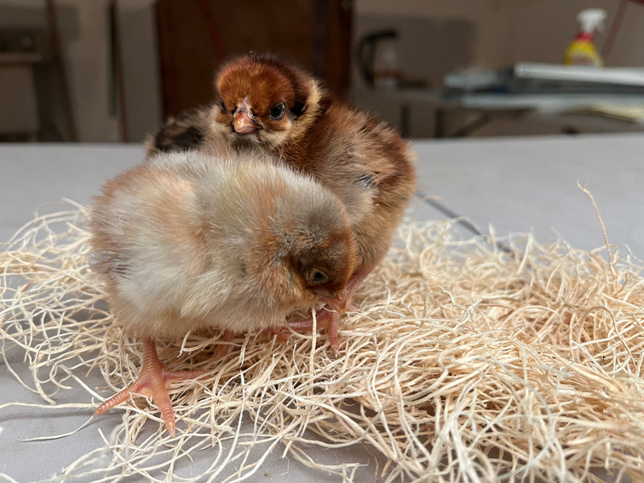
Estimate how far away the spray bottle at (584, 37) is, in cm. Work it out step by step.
Endpoints: (588, 8), (588, 66)
Physical span ≈ 11.7 cm
Apparent span = 66 - 8 = 58 px
Focal length ≈ 440 px
Distance from the camera = focal length × physical span / apparent span = 440 × 11.7 / 58 = 88.8 cm
